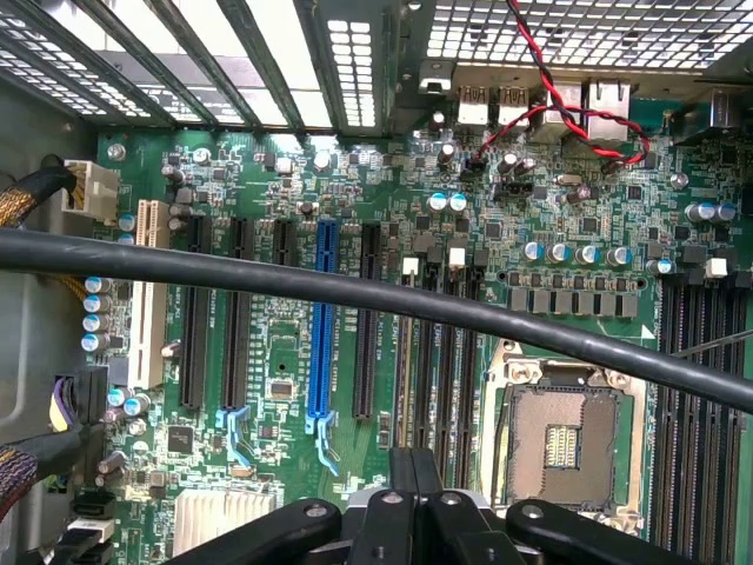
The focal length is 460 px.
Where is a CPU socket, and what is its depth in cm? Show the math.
Location: (560, 445)
Edges: (482, 425), (643, 446)
Size in pixels = √((643 - 482)² + (446 - 425)²) = 162 px
True size ≈ 7.8 cm
Distance = focal length · true size / size in pixels = 460 · 7.8 / 162 = 22.1 cm
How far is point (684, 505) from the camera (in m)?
0.217
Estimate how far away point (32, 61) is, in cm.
16.2
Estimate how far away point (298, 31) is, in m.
0.137
